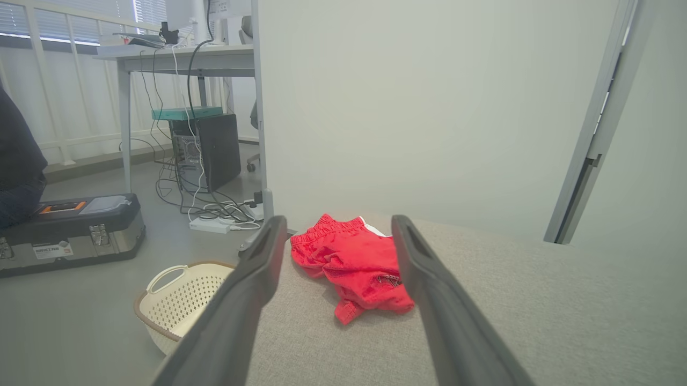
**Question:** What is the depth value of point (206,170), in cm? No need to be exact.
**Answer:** ~166 cm

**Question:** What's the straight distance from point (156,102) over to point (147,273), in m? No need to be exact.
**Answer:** ~1.97 m

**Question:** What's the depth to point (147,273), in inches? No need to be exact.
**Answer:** ~37 in

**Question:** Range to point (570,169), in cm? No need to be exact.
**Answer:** ~69 cm

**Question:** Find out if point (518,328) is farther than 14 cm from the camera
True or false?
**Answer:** true

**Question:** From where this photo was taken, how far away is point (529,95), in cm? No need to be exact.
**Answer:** ~67 cm

